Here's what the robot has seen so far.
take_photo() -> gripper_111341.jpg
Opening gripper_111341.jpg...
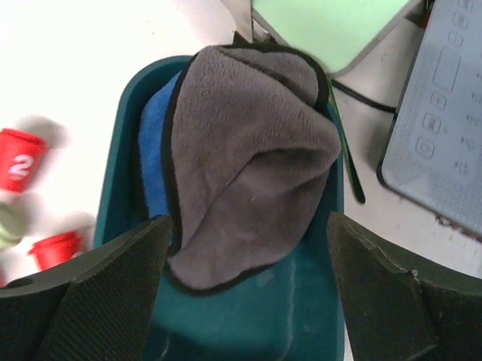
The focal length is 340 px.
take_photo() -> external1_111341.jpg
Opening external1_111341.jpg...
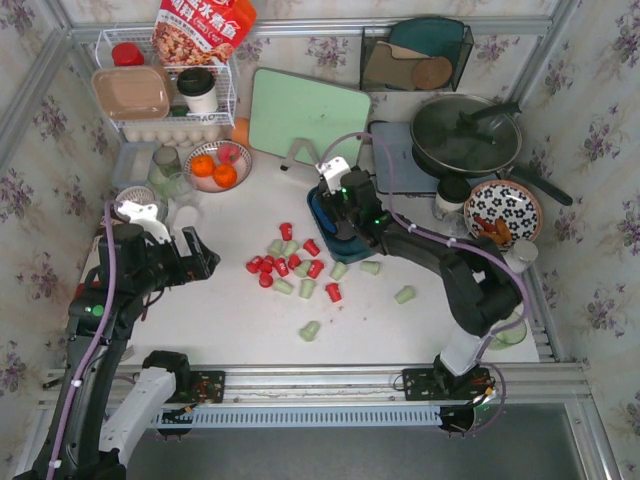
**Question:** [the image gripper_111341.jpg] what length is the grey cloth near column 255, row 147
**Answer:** 17.0 cm

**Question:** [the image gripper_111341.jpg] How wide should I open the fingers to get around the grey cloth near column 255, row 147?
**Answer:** 11.7 cm

